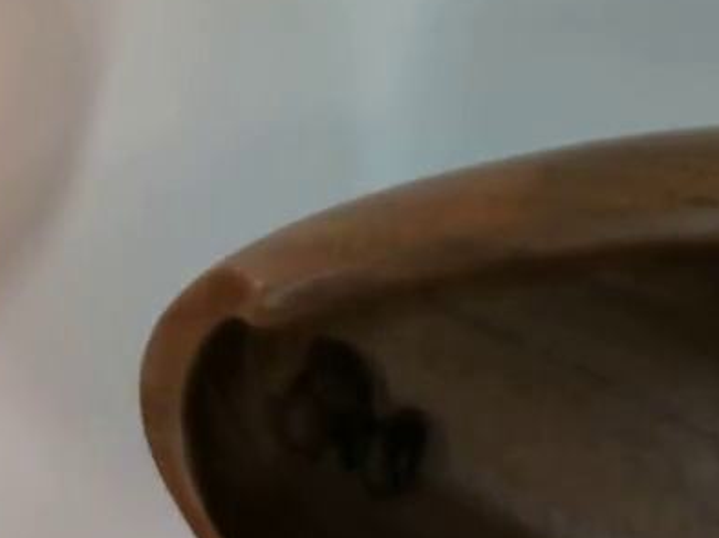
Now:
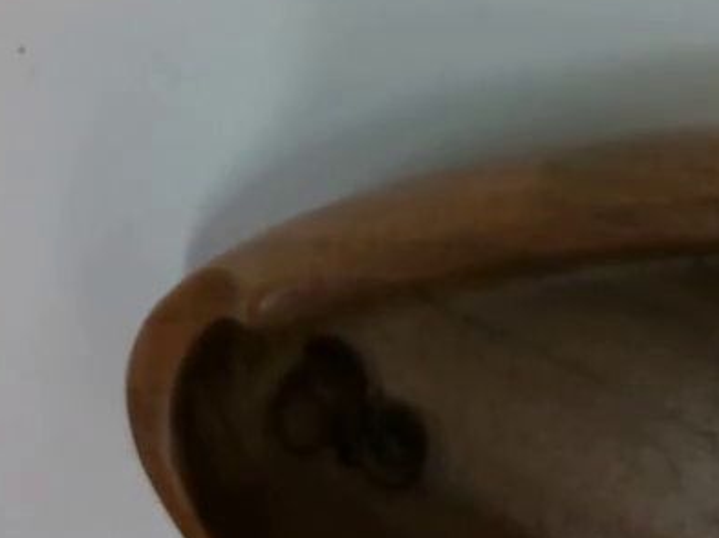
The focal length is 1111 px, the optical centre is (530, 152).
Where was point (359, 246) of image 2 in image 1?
moved
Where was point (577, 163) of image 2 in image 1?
moved
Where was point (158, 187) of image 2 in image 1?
hidden
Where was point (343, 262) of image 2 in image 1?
moved
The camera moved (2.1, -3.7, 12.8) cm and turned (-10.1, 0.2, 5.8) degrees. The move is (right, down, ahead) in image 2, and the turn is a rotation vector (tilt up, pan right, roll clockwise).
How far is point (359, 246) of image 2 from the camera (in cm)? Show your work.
Match in image 1: it moved, so can't triangulate
Depth: about 11.0 cm
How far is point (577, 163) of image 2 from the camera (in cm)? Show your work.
Match in image 1: it moved, so can't triangulate
Depth: about 10.6 cm
